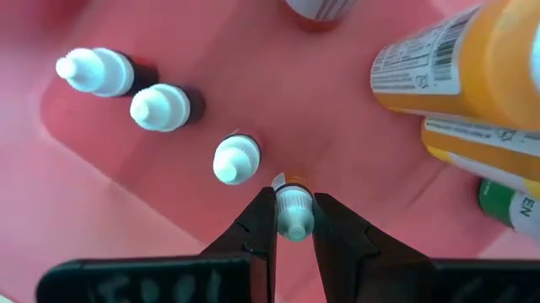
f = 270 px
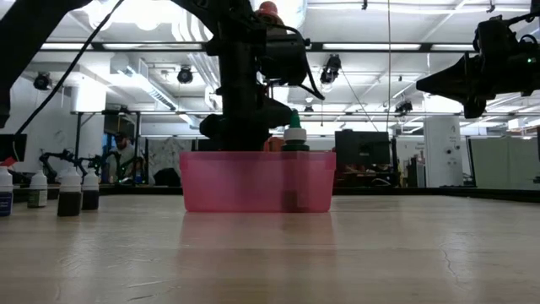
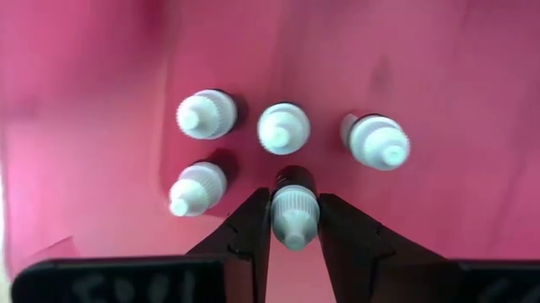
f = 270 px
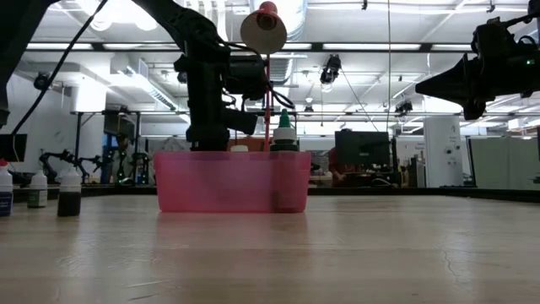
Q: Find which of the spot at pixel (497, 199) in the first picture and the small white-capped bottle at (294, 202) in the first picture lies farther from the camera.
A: spot at pixel (497, 199) in the first picture
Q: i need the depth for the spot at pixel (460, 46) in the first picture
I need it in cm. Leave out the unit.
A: 6.5
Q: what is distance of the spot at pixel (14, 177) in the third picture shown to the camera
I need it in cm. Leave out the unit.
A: 14.8
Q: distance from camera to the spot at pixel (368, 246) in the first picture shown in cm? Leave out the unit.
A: 6.3
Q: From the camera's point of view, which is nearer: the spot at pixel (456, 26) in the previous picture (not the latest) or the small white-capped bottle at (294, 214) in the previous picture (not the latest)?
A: small white-capped bottle at (294, 214) in the previous picture (not the latest)
